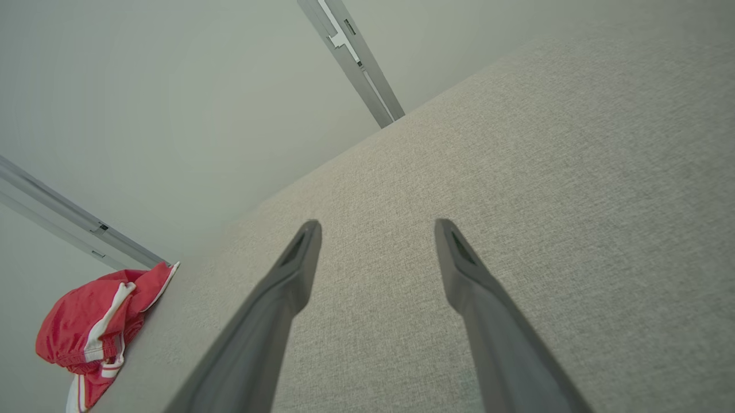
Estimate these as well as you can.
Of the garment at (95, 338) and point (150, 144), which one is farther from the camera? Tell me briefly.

Point (150, 144) lies farther out.

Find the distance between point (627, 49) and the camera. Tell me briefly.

About 25.5 centimetres from the camera.

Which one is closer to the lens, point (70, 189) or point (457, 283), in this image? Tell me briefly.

Point (457, 283), by the look of it.

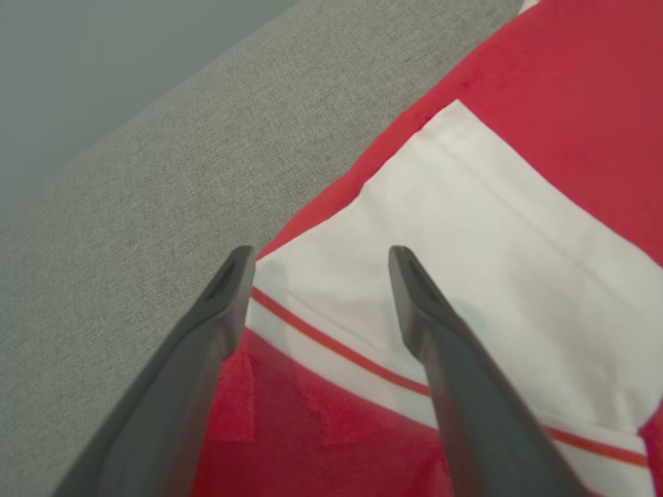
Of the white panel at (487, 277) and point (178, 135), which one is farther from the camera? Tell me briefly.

Point (178, 135) lies farther out.

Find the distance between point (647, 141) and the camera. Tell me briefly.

About 13.6 centimetres from the camera.

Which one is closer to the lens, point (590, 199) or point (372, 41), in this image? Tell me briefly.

Point (590, 199), by the look of it.

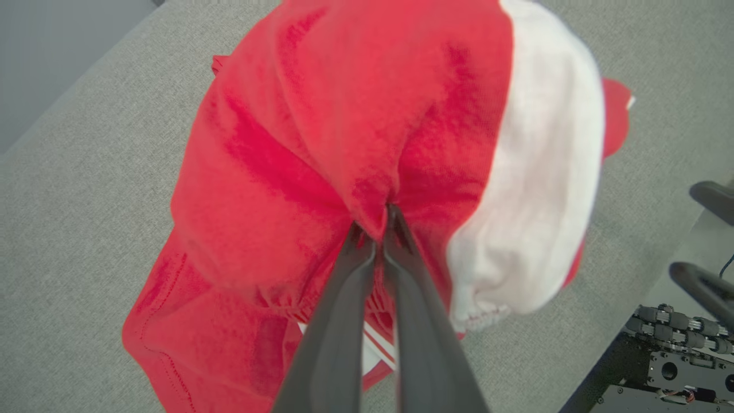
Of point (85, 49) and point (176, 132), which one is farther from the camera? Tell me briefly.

Point (85, 49) lies farther out.

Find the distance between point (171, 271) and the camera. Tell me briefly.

About 19.3 centimetres from the camera.

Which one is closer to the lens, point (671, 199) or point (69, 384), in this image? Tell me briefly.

Point (69, 384), by the look of it.

